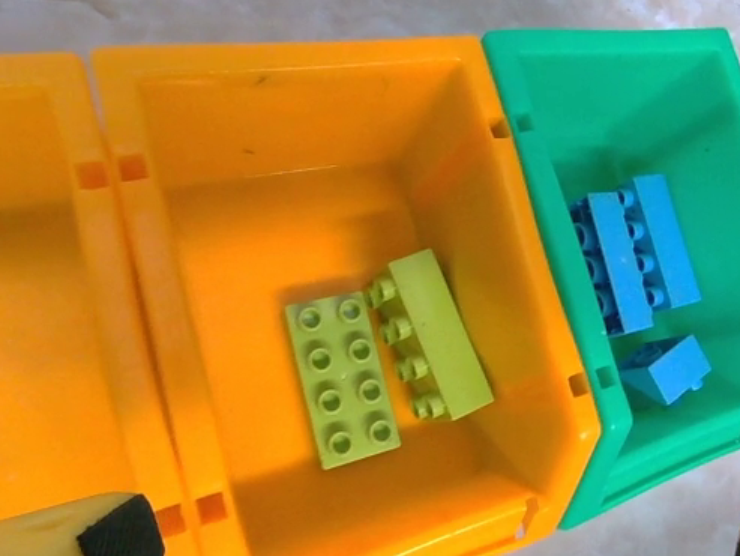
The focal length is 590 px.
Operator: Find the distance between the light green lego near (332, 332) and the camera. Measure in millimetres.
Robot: 229 millimetres
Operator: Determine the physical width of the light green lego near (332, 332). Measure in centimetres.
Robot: 3 centimetres
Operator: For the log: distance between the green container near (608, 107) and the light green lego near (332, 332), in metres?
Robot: 0.16 metres
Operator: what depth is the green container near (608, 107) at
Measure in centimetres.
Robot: 27 centimetres
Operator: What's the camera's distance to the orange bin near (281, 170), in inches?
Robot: 9 inches
